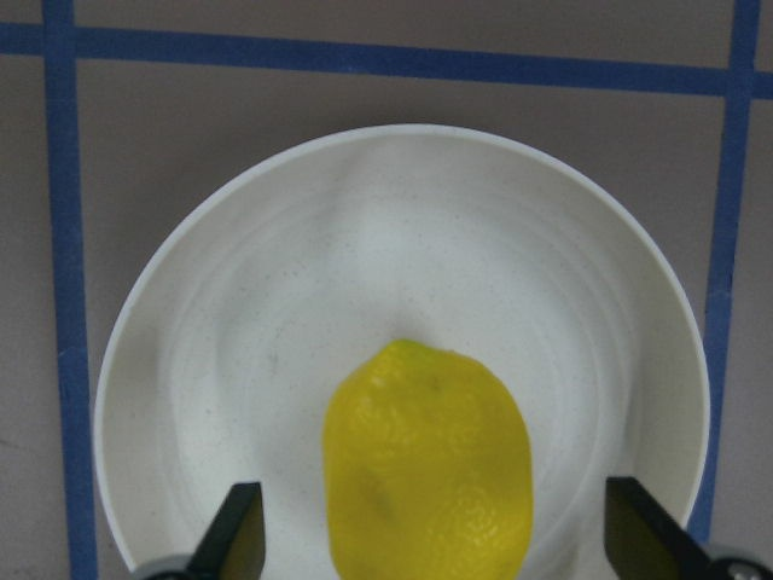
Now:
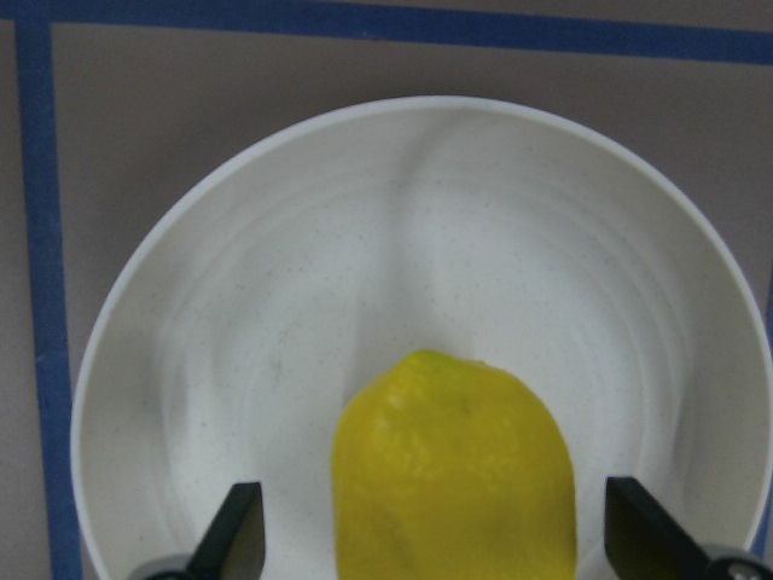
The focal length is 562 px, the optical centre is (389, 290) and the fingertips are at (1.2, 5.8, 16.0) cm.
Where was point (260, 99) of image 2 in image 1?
[260, 125]
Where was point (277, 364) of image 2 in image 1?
[274, 357]
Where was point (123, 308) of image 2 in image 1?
[140, 308]
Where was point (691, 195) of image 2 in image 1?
[635, 208]
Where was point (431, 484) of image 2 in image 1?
[407, 448]
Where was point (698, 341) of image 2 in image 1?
[642, 334]
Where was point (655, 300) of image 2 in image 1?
[605, 299]
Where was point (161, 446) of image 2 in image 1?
[171, 430]
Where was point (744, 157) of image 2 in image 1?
[680, 175]
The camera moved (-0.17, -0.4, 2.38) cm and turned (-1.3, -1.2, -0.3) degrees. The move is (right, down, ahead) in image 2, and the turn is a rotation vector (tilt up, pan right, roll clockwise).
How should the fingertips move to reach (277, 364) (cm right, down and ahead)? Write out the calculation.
Match in image 1: (274, 357)
Lens distortion: small
Corrected for the turn = (274, 357) rotated by (1.3, 1.2, 0.3) degrees = (286, 343)
Disparity in y = 343 - 364 = -21 px
Pixels from centre = 343 - 290 = 53 px
Depth = (focal length * move down - pixels from centre * move ahead) / disparity = (562 * (-0.4) - 53 * 2.38) / (-21) = (-224.8 - 126.14) / (-21) = -350.94 / (-21) = 16.7 cm
Right of the camera = (x - centre x) * depth / focal length = (277 - 389) * 16.7 / 562 = -3.3 cm
Down from the camera = (y - centre y) * depth / focal length = (364 - 290) * 16.7 / 562 = 2.2 cm
From the fingertips = (right, down, depth) - fingertips = (-3.3, 2.2, 16.7) - (1.2, 5.8, 16.0) = (-4.5, -3.6, 0.7) cm
Between the fingers? no
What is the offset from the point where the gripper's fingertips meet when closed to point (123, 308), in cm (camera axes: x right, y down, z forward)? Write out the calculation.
Match in image 1: (140, 308)
Lens distortion: small
Corrected for the turn = (140, 308) rotated by (1.3, 1.2, 0.3) degrees = (154, 294)
Disparity in x = 154 - 123 = 31 px
Pixels from centre = 154 - 389 = -235 px
Depth = (focal length * move right - pixels from centre * move ahead) / disparity = (562 * (-0.17) - (-235) * 2.38) / 31 = (-95.54 - (-559.3)) / 31 = 463.76 / 31 = 15.0 cm
Right of the camera = (x - centre x) * depth / focal length = (123 - 389) * 15.0 / 562 = -7.1 cm
Down from the camera = (y - centre y) * depth / focal length = (308 - 290) * 15.0 / 562 = 0.5 cm
From the fingertips = (right, down, depth) - fingertips = (-7.1, 0.5, 15.0) - (1.2, 5.8, 16.0) = (-8.3, -5.3, -1.0) cm
Between the fingers? no
